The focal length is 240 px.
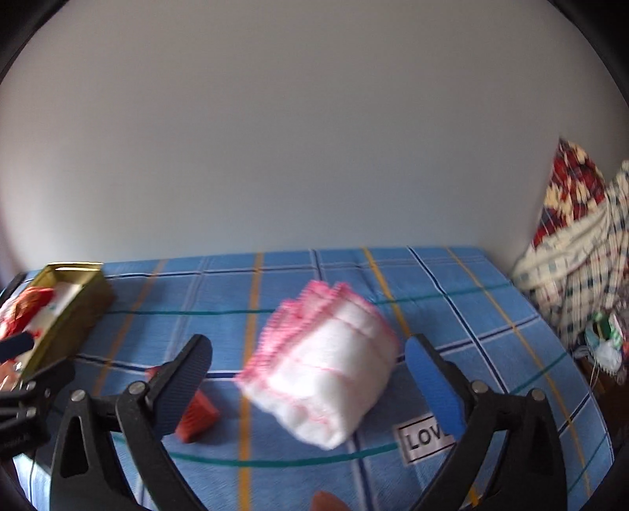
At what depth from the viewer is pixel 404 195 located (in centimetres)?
32.4

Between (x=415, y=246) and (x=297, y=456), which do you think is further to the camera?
(x=415, y=246)

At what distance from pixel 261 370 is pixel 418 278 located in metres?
0.236

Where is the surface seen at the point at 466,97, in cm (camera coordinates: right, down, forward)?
(24.1, -26.1, 23.5)

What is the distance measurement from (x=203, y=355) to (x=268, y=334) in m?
0.101

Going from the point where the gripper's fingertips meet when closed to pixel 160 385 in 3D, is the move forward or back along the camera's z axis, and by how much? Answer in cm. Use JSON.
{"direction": "back", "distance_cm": 6.6}

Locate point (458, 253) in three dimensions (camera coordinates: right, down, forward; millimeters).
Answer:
(261, -27, 358)

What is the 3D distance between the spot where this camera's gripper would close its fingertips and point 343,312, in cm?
6.1

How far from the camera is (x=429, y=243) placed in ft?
1.227

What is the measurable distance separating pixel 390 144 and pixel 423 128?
0.196 ft

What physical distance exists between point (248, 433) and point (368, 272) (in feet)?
0.782

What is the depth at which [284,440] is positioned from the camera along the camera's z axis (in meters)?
0.139

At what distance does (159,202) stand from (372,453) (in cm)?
37.9

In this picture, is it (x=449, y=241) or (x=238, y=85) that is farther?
(x=449, y=241)

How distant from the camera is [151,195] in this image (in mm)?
281

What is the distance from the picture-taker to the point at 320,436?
131mm

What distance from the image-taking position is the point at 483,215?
0.354 meters

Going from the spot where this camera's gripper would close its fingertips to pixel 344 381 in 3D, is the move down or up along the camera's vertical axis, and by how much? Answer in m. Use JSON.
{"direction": "down", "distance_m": 0.034}

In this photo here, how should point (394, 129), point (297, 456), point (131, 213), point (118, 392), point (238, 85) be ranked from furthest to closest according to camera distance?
point (131, 213), point (394, 129), point (238, 85), point (118, 392), point (297, 456)

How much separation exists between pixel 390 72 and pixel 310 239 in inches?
10.60

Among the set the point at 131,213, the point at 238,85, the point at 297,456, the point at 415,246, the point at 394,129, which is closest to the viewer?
the point at 297,456

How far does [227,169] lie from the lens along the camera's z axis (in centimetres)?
28.1

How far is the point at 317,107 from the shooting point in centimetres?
24.8

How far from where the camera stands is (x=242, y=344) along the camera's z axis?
21.2cm

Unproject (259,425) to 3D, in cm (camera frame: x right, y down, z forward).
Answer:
(-3.6, 11.5, 14.8)

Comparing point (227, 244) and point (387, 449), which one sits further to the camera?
point (227, 244)

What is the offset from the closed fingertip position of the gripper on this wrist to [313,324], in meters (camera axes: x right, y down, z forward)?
(0.003, 0.005, 0.049)
